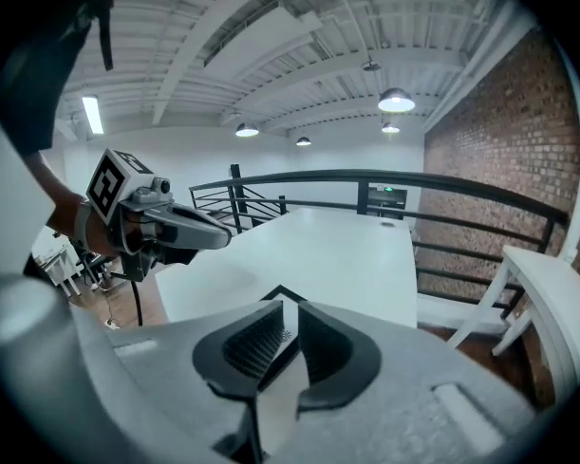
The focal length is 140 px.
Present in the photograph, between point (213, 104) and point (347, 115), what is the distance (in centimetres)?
430.0

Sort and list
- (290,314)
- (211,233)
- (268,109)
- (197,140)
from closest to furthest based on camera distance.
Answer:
1. (211,233)
2. (290,314)
3. (197,140)
4. (268,109)

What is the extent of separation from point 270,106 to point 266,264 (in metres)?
4.638

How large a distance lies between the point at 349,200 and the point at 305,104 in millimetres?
3779

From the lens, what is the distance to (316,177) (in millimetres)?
914

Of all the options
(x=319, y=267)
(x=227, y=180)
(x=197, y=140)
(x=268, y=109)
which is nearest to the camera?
(x=319, y=267)

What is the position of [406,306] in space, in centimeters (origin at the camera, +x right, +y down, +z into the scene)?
(21.5, 13.8, 20.5)

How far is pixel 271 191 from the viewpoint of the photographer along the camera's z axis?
5117mm

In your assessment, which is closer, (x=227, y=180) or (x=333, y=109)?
(x=227, y=180)

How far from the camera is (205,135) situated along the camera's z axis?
3.059 metres

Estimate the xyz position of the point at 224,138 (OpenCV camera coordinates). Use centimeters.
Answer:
(-190.5, -271.6, 350.1)

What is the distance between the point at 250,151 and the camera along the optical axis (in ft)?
14.112

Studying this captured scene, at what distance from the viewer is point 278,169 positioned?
5529mm

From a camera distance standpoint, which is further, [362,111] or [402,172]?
[362,111]

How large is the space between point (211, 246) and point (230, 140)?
15.630 feet

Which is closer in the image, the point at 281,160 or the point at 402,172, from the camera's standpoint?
the point at 402,172

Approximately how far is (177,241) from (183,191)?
395.8 centimetres

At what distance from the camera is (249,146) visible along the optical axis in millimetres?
4217

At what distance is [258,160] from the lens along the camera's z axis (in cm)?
467.6

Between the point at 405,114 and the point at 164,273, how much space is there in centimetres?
656.0

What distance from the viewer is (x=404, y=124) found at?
3391 millimetres

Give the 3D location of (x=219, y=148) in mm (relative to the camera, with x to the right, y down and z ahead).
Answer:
(-2000, -2363, 3491)

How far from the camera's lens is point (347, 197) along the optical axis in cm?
543.7
